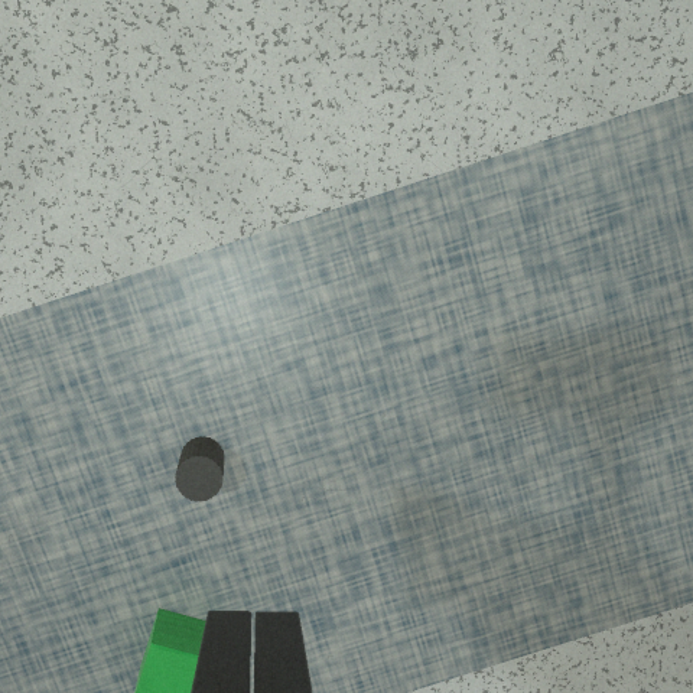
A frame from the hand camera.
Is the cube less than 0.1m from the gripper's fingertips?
No
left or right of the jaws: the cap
left
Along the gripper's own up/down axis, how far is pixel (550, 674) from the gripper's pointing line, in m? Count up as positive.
-0.145
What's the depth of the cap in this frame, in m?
0.320
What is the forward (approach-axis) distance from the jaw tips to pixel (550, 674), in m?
0.201
